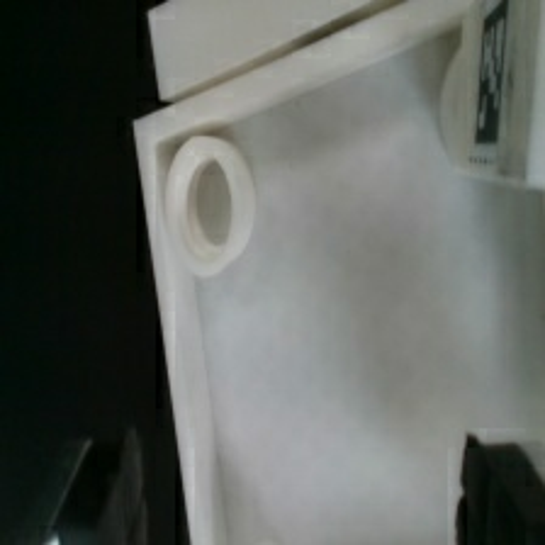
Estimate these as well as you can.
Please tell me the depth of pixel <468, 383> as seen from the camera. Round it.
0.17 metres
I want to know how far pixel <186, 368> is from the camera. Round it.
0.17 metres
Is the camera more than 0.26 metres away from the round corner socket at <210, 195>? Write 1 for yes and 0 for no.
0
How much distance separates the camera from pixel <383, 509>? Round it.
0.18 metres
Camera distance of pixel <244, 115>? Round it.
0.17 metres
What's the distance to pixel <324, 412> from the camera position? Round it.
0.18 metres
